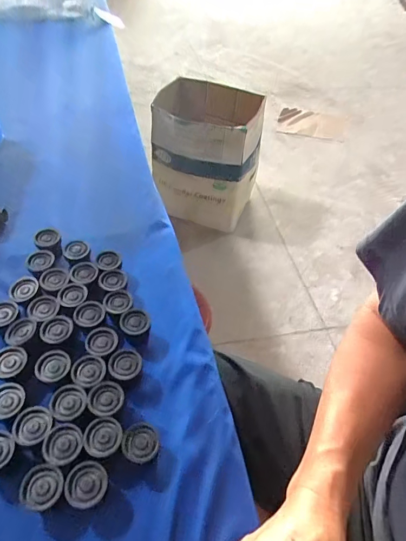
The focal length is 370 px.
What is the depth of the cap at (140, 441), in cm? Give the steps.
Edge pixels: (140, 422), (140, 465)
Real span ≈ 4.1 cm
Span in the image = 465 − 422 = 43 px
Distance = focal length × real span ÷ span in the image = 370 × 4.1 ÷ 43 = 35.3 cm
